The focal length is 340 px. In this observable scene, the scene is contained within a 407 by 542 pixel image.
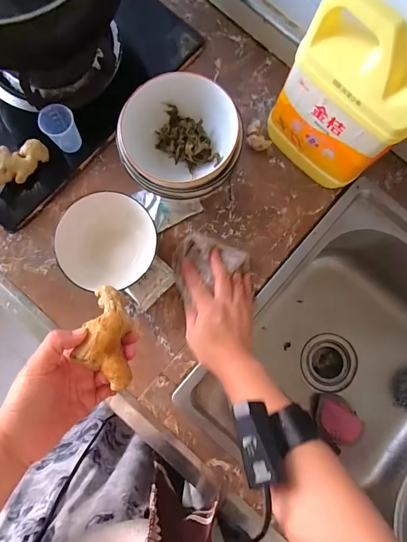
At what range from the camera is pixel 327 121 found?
1.275 feet

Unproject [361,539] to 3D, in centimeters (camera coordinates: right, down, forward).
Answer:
(11.8, 20.1, 25.3)

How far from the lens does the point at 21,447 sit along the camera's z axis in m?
0.284

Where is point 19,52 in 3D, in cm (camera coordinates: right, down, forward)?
(-22.1, -26.3, 40.7)

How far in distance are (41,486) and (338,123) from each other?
23.35 inches

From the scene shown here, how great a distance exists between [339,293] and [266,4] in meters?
0.504

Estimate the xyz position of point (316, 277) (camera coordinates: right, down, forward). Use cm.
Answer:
(22.9, 1.2, 68.2)

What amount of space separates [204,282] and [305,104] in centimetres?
24.5

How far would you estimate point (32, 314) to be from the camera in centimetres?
45.9

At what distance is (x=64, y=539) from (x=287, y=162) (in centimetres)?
53.1

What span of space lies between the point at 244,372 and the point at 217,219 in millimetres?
226

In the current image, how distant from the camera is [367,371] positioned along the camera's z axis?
26.46 inches

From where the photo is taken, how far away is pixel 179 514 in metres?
0.304

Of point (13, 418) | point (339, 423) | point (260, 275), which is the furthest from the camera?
point (339, 423)

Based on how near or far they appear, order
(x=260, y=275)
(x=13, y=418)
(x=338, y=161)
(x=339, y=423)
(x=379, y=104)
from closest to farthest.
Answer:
(x=13, y=418), (x=379, y=104), (x=338, y=161), (x=260, y=275), (x=339, y=423)

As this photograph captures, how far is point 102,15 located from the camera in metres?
0.408

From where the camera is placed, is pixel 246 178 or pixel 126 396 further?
pixel 246 178

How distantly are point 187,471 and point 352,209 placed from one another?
1.428ft

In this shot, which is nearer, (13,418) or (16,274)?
(13,418)

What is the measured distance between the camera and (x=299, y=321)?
0.724 m

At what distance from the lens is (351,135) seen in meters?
0.375

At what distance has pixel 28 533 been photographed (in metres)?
0.360

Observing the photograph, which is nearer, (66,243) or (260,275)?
(66,243)
